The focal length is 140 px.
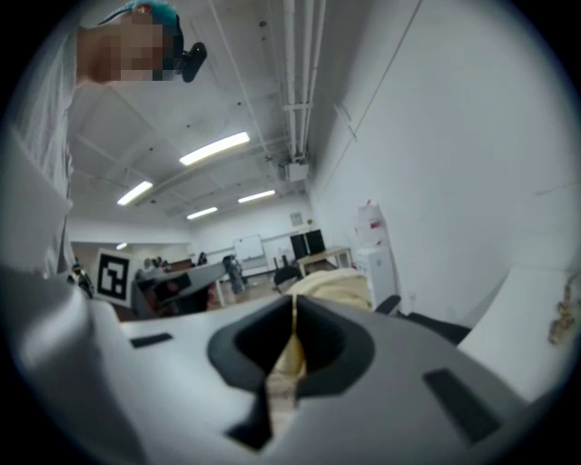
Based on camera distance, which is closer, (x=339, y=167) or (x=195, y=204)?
(x=339, y=167)

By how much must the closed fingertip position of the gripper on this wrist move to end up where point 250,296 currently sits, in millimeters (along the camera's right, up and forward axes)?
(-1155, -1676, 3203)

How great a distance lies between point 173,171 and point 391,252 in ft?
15.651

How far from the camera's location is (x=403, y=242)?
1.069 metres

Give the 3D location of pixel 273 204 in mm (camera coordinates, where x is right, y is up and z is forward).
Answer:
(-859, 1054, 5572)

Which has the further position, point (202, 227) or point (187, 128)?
point (202, 227)

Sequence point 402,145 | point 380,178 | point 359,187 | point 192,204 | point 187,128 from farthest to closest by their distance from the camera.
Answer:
point 192,204 > point 187,128 > point 359,187 > point 380,178 > point 402,145

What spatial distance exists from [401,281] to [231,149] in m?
3.872

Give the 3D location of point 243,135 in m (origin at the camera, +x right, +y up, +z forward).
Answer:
(-0.750, 1.396, 1.734)

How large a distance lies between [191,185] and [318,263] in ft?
16.795

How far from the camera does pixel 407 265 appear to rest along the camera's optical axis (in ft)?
3.466

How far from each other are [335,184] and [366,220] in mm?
1238

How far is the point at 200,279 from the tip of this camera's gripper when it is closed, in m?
0.137

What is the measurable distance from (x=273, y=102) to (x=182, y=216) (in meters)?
5.404

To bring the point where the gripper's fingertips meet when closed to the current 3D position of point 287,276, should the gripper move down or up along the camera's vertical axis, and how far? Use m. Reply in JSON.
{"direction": "down", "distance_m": 0.618}

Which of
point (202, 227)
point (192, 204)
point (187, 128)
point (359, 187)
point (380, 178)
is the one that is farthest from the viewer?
point (202, 227)

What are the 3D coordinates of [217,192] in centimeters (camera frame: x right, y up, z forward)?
(-274.2, 133.0, 444.2)

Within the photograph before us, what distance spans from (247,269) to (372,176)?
5.492 meters

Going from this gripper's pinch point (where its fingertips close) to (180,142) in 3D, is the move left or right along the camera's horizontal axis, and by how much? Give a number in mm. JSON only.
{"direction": "left", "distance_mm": 2362}

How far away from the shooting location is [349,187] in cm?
190.3

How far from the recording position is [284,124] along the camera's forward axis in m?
2.176

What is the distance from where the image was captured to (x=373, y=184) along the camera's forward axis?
131.3cm

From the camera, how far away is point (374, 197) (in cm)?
136.2

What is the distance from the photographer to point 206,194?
14.302 feet

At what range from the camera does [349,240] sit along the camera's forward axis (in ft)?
7.769

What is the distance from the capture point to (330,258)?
15.113ft
